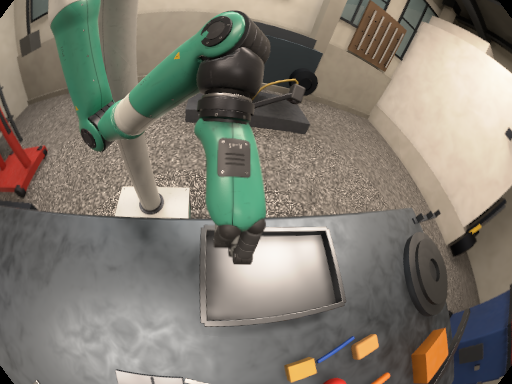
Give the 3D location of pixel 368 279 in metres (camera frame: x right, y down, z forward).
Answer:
(0.317, 0.247, 0.419)

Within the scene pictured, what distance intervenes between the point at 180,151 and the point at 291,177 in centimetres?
112.0

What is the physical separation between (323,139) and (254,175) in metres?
2.578

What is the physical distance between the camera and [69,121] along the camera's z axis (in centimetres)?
153.4

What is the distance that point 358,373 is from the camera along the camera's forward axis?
0.248m

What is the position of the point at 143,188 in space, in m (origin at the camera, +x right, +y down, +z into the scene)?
(-0.536, -0.017, 0.777)

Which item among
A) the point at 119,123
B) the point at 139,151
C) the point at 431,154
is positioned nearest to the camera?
the point at 119,123

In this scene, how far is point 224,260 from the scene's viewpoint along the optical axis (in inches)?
13.45

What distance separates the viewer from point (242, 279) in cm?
32.7

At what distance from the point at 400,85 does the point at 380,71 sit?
0.546m

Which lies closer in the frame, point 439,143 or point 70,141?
point 70,141

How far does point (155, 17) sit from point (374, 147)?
14.172 feet

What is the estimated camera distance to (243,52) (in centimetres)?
14.9

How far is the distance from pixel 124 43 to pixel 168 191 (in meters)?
0.871

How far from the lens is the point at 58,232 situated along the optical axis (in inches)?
10.72

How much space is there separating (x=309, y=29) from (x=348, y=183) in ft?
8.674

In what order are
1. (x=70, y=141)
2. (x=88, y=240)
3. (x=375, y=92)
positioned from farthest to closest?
(x=375, y=92) → (x=70, y=141) → (x=88, y=240)

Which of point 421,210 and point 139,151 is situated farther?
point 421,210

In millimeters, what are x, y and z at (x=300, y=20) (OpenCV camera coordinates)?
(725, -2793, 2059)

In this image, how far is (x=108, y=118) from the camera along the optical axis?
25.4 centimetres

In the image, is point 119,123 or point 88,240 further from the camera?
point 88,240

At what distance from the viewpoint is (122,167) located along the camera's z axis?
1392 millimetres

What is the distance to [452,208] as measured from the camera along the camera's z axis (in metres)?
1.894
